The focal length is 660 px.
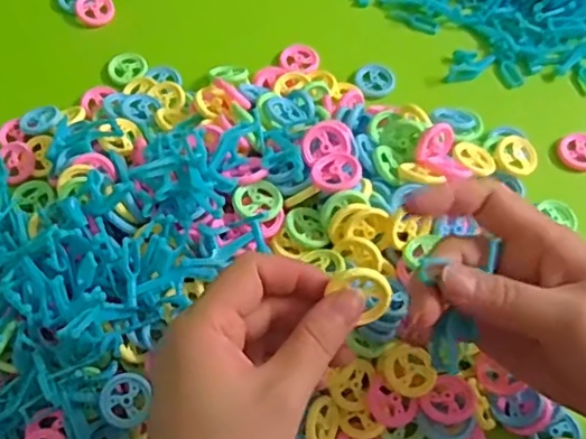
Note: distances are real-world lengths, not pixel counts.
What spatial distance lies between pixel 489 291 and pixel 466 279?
1.1 centimetres

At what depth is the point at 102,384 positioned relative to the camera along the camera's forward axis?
0.363 m

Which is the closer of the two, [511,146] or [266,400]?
[266,400]

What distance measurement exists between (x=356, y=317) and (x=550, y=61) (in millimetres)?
319

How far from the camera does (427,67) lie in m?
0.512

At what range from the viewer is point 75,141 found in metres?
0.420

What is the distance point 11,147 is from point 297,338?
27.6cm

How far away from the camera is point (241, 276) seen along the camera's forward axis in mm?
290

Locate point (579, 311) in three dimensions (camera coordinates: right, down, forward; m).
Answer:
(0.121, 0.040, 0.287)

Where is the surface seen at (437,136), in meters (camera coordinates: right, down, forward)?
(0.091, -0.052, 0.430)

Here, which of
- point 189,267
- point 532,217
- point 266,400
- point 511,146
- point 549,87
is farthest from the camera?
point 549,87

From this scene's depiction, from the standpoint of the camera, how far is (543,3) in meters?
0.518

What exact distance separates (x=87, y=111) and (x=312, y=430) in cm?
27.6

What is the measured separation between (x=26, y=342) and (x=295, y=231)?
0.167 meters

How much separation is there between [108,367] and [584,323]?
0.812ft

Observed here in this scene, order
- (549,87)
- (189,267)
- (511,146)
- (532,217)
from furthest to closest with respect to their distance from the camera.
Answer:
(549,87), (511,146), (189,267), (532,217)

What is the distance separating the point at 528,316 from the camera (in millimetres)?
290

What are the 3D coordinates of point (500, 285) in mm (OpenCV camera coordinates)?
(91, 30, 297)

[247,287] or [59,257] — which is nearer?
[247,287]

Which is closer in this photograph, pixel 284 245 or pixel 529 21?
pixel 284 245

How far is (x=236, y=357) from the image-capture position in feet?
0.911

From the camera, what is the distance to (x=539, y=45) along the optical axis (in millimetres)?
515

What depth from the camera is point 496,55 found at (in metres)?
0.516
